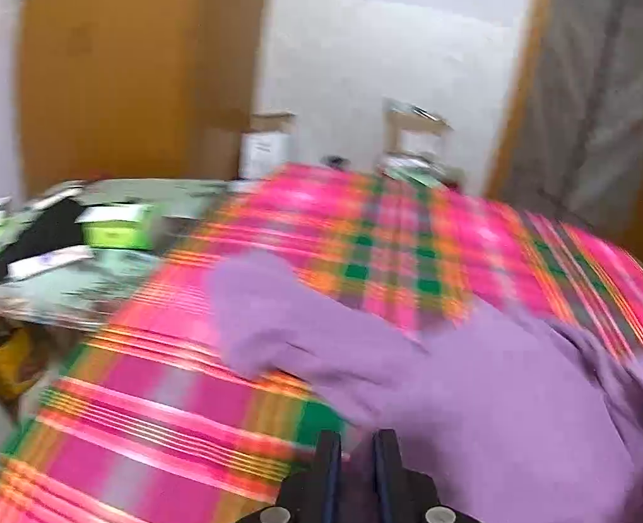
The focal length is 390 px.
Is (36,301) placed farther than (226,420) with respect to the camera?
Yes

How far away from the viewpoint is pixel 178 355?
0.880ft

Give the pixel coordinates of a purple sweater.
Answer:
[488,414]

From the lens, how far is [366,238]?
47.0 cm

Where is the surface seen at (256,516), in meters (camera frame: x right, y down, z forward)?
(-0.015, 0.052, 0.067)

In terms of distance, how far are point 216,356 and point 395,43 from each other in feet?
4.344

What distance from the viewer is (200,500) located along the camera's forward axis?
173 millimetres

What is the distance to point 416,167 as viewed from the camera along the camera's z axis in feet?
4.124

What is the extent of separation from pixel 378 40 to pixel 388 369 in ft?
4.377

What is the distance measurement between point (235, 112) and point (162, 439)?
1273mm

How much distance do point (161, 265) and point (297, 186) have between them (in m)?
0.295

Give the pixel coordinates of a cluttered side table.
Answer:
(93, 277)

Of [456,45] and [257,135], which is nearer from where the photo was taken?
[456,45]

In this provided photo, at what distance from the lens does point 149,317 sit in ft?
0.999

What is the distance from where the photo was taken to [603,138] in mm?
1352

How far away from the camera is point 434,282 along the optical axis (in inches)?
15.63

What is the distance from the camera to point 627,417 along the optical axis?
20.1 centimetres

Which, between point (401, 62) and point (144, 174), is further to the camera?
point (401, 62)

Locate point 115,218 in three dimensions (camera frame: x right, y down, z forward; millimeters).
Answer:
(-353, -88, 599)
